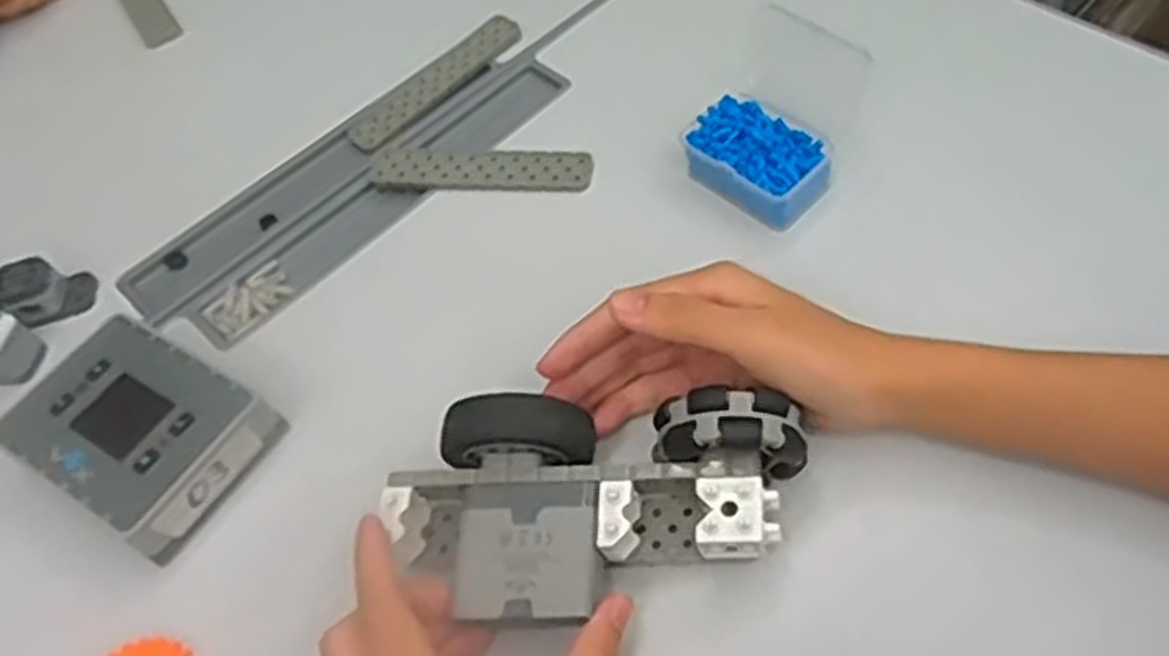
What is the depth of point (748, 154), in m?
0.499
